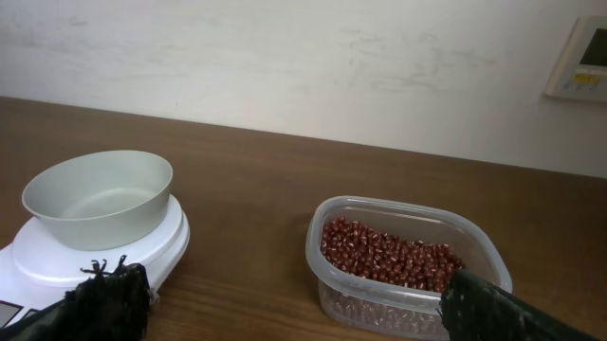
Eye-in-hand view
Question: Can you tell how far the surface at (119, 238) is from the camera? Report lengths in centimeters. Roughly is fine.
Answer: 27 centimetres, roughly.

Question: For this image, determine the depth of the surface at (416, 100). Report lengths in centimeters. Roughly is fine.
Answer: The depth is 57 centimetres.

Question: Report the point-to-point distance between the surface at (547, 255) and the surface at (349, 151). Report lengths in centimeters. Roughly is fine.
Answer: The distance is about 33 centimetres.

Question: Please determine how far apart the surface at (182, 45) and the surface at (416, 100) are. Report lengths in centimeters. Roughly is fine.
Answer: Looks like 45 centimetres.

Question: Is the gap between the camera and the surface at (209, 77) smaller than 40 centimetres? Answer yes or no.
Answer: No

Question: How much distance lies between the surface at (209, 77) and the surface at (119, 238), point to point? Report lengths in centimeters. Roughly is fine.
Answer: Best guess: 42 centimetres.

